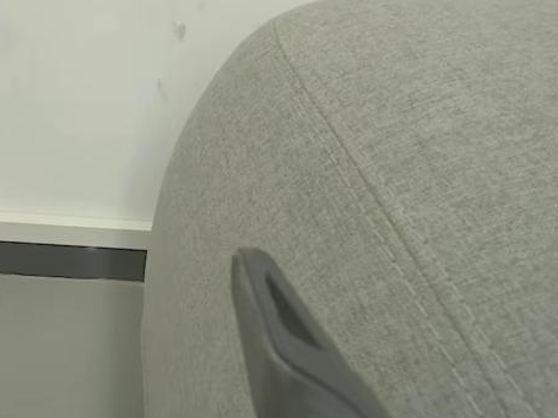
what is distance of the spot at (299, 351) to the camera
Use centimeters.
8.7
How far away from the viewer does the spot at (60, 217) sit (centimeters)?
50.5
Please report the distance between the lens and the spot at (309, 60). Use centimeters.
24.7
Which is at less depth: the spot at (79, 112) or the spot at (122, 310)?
spot at (79, 112)
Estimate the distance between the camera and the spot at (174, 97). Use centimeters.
47.1
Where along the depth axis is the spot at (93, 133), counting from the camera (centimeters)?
47.1
